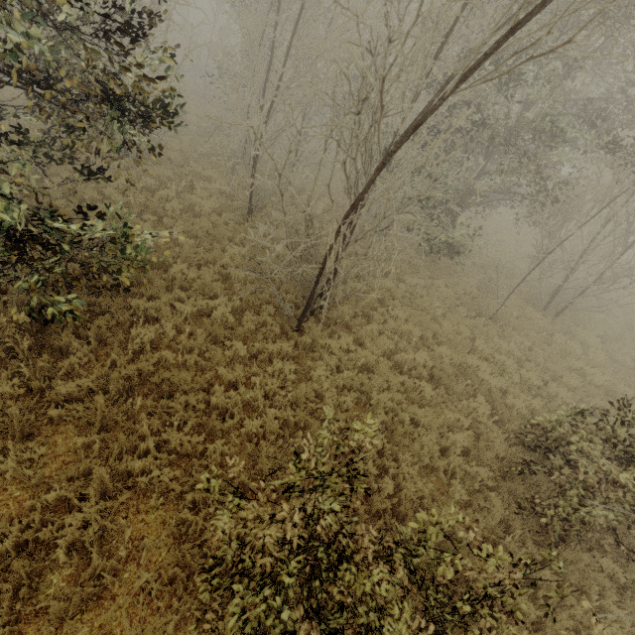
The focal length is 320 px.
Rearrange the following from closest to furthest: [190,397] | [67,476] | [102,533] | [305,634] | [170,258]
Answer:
[305,634], [102,533], [67,476], [190,397], [170,258]

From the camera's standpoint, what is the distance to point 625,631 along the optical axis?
16.5 ft

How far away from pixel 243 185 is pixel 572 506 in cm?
1465

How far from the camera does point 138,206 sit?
393 inches

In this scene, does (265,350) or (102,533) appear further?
(265,350)

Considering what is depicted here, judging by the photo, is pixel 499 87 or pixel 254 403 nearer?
pixel 254 403

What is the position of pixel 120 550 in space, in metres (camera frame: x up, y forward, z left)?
(-2.91, 3.97, 2.47)

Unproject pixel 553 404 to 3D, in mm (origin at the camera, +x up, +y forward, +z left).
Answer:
(-2341, 8562, -6355)

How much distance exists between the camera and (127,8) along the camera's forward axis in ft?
14.0

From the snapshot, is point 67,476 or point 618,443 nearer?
point 67,476

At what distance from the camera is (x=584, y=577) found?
5.41m

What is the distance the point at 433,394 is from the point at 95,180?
835 cm

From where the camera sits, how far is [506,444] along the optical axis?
7.26 meters

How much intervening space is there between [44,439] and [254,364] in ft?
11.7

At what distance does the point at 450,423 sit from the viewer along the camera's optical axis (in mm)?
7219

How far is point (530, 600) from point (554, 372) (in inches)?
279

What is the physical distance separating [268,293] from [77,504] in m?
5.99

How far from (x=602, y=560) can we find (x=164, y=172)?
15996 millimetres

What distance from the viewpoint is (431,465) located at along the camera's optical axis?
6.39 metres

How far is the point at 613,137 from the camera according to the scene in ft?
29.6

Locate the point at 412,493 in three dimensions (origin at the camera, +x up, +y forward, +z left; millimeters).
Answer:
(-3135, 5652, -1687)

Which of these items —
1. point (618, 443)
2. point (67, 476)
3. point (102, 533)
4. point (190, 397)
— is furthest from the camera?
point (618, 443)

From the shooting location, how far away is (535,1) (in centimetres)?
433
